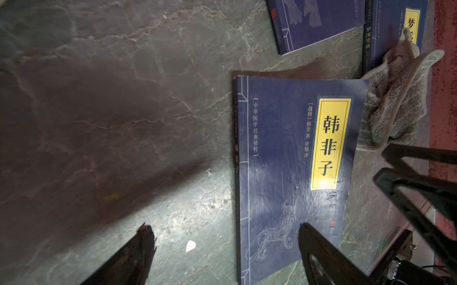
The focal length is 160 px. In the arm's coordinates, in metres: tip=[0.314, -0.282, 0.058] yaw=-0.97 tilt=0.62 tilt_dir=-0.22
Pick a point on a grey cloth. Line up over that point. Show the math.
Grey cloth: at (395, 98)
Where the gripper would land: (201, 201)
Offset right in the image ~ 0.260 m
Offset up in the image ~ 0.097 m
Image right, in the arm's axes = (cos(yaw), sin(yaw)) = (cos(-0.97), sin(-0.97)) = (0.565, -0.825)
Image up, in the arm's axes = (-sin(yaw), cos(yaw)) = (0.825, 0.565)
Move = offset right * image right + offset up * image up = 0.260 * (0.565, -0.825) + 0.097 * (0.825, 0.565) = (0.227, -0.160) m
New position = tip + move = (0.314, -0.282) + (0.227, -0.160) = (0.541, -0.442) m
Length of the move = sqrt(0.227**2 + (-0.160)**2) = 0.278 m
Lined up to begin with (within 0.02 m)? 0.278 >= 0.02, so no
